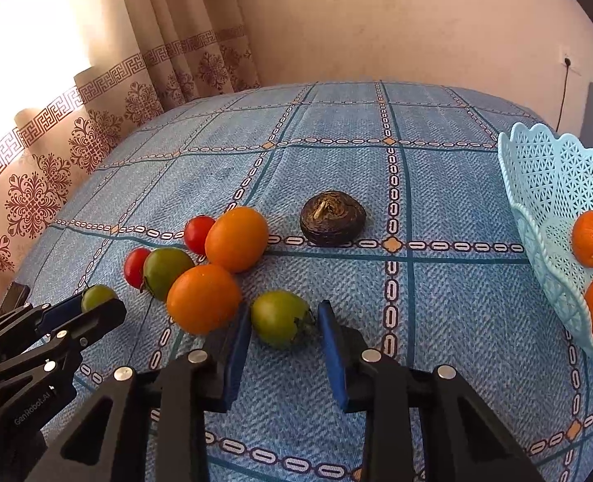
pixel [146, 180] depth (from camera): 10.4 inches.
pixel [358, 343] depth (from camera): 3.5 inches.
pixel [366, 370] depth (from camera): 2.9 inches.
pixel [246, 309] depth (from camera): 4.5 inches.
pixel [477, 108] depth (from camera): 10.2 inches.
pixel [349, 318] depth (from camera): 4.9 inches.
